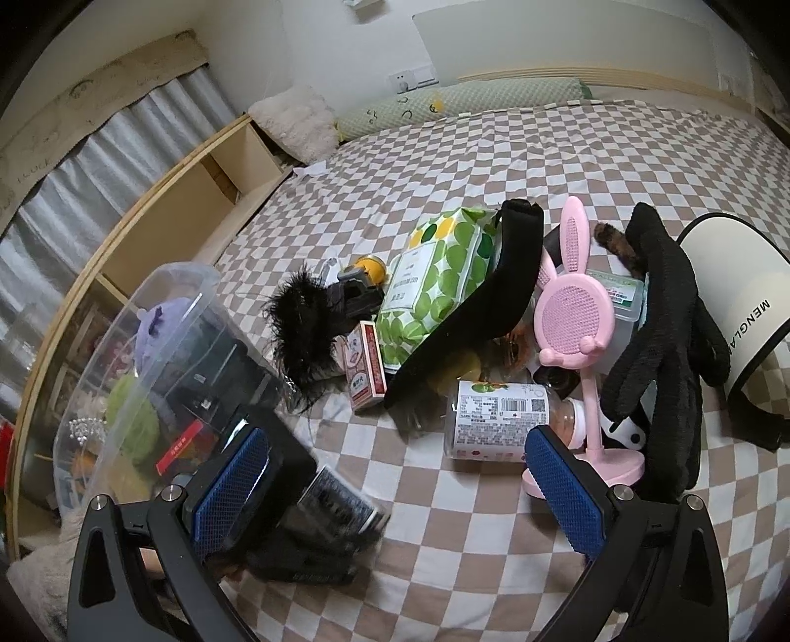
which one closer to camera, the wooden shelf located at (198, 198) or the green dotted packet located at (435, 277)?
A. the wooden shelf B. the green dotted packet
B
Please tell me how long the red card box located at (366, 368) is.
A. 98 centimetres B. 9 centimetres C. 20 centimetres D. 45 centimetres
B
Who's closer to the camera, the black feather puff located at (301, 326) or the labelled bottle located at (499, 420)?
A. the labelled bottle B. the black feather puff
A
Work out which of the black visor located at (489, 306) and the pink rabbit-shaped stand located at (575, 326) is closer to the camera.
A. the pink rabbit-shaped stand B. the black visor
A
